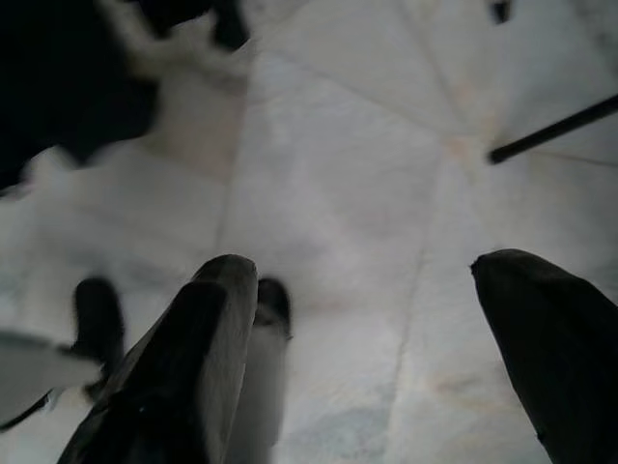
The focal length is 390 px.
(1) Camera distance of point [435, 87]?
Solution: 0.566 m
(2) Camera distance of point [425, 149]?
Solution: 0.569 m
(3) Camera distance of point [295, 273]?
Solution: 0.572 m
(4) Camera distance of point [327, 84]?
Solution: 0.563 m
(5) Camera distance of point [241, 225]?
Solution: 0.568 m
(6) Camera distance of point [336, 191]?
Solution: 0.568 m
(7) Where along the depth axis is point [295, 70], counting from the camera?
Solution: 0.562 m
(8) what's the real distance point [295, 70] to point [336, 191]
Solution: 0.185 m
